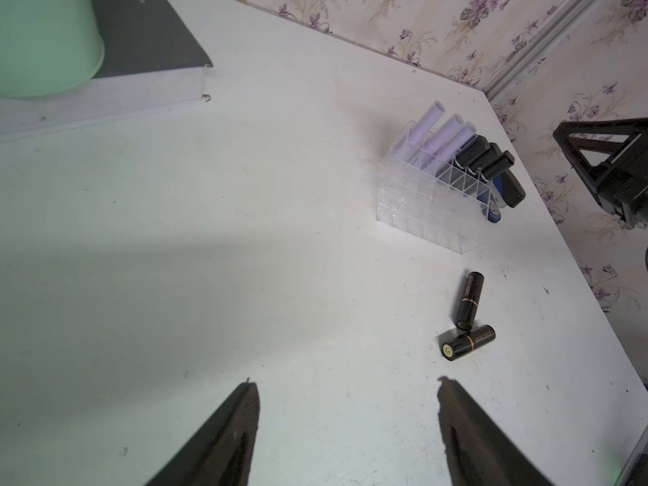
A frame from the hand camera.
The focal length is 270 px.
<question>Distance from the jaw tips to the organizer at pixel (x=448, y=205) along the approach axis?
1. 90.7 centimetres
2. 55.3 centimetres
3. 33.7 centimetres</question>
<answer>3</answer>
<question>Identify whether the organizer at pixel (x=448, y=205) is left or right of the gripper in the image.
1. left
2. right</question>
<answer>2</answer>
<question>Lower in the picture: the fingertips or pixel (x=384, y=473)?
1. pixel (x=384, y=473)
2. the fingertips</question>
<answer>1</answer>
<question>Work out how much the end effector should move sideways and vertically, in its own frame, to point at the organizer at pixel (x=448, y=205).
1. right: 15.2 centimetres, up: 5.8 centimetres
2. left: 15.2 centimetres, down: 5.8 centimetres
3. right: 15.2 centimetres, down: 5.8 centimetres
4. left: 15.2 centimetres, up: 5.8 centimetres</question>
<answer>3</answer>
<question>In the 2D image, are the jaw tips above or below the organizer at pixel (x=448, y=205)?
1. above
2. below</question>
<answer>2</answer>
